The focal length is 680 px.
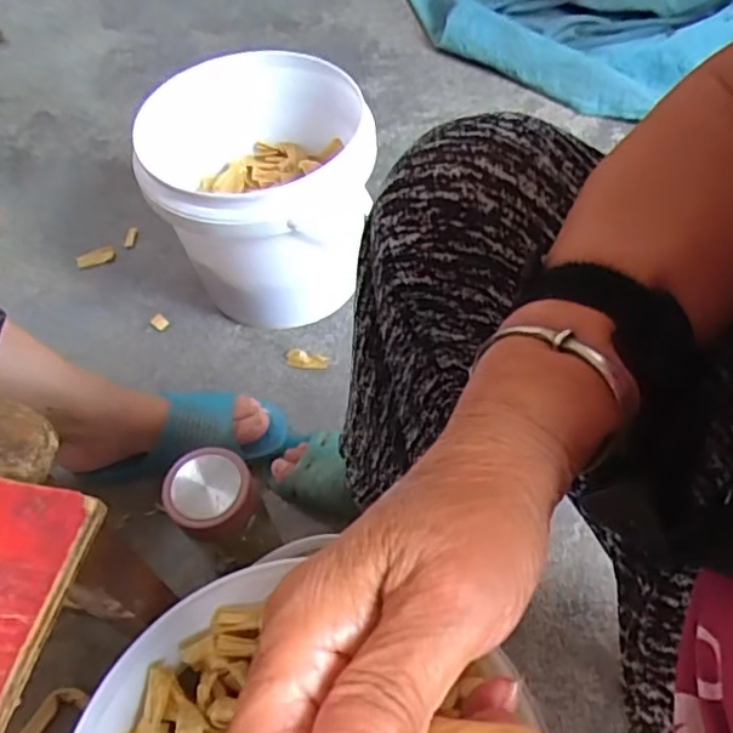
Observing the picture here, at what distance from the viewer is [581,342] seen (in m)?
0.221

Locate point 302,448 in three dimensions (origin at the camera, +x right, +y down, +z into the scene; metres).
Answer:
(-0.067, 0.087, 0.723)

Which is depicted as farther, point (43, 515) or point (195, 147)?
point (195, 147)

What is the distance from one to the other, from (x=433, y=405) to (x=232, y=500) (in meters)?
0.190

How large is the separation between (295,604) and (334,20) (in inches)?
48.52

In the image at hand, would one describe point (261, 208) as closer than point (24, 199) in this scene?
Yes

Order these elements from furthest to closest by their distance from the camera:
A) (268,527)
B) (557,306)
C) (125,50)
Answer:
(125,50) → (268,527) → (557,306)

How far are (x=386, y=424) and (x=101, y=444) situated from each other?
1.087 feet

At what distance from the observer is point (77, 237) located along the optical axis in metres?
0.937

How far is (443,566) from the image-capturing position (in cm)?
15.9

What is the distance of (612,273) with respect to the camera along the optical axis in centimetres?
24.2

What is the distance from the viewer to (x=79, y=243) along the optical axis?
92.7 cm

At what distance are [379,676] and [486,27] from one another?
1.169 m

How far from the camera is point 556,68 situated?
1039mm

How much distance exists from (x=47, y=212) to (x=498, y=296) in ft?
2.754

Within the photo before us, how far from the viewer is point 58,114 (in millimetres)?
1070

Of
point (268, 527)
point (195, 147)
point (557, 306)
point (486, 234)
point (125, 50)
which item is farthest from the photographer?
point (125, 50)

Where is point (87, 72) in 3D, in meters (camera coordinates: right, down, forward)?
(-0.455, -0.481, 1.118)

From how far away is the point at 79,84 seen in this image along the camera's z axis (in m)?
1.100

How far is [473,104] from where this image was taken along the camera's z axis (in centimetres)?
109.3

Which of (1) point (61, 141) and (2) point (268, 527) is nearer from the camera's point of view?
(2) point (268, 527)

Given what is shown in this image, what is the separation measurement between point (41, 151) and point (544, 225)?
3.139 feet

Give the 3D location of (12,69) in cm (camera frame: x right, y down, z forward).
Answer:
(-61.6, -51.7, 119.2)
